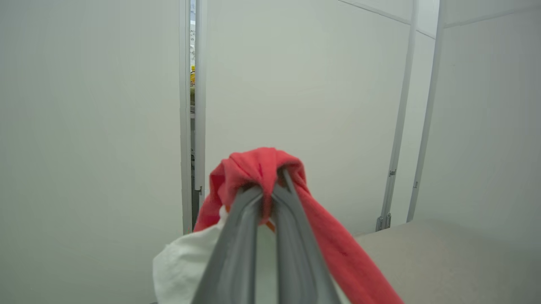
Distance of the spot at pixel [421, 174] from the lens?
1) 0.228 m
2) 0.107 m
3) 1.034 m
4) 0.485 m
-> 3
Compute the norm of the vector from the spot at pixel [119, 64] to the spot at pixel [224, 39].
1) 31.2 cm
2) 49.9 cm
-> 1
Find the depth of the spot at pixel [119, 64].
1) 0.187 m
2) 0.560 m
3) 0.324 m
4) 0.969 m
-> 2
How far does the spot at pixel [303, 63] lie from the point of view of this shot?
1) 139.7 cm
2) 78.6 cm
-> 2
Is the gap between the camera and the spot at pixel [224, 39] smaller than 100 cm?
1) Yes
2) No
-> 1
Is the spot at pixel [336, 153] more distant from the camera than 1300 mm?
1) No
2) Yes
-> 1
